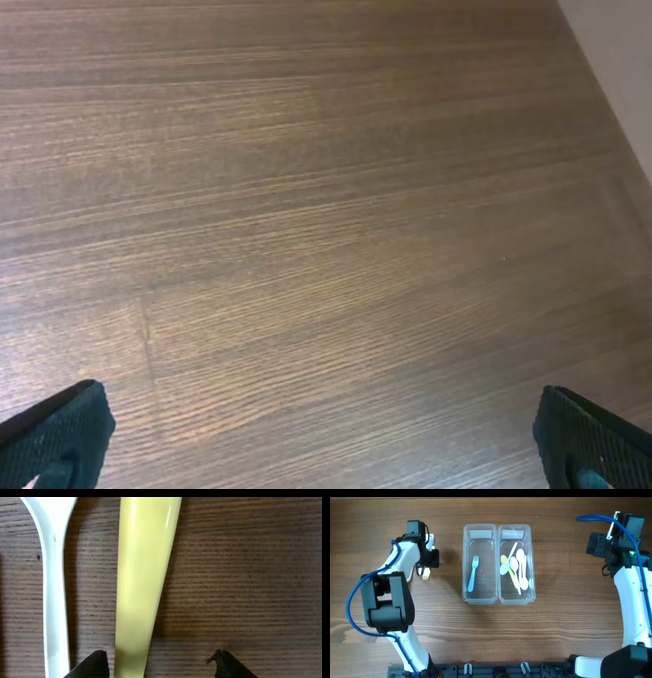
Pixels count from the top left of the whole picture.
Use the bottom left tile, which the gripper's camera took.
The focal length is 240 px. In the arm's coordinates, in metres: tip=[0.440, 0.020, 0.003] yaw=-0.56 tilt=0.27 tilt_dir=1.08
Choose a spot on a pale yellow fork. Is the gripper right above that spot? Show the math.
Pale yellow fork: pixel (144, 568)
Going straight down, the gripper lands at: (162, 645)
Gap right in the picture: about -0.006 m
Gap up in the picture: about 0.036 m
Picture right, in the arm's axes = (cos(yaw), sin(yaw)) = (cos(-0.56), sin(-0.56)) = (0.847, -0.531)
Picture up, in the arm's axes = (-sin(yaw), cos(yaw)) = (0.531, 0.847)
Move = gap right * picture right + gap up * picture up = -0.006 * (0.847, -0.531) + 0.036 * (0.531, 0.847) = (0.014, 0.034) m
Goal = tip + move = (0.440, 0.020) + (0.014, 0.034) = (0.454, 0.054) m
Length of the move = sqrt(0.014^2 + 0.034^2) = 0.037 m
Lined up (within 0.02 m)? 0.037 >= 0.02, so no
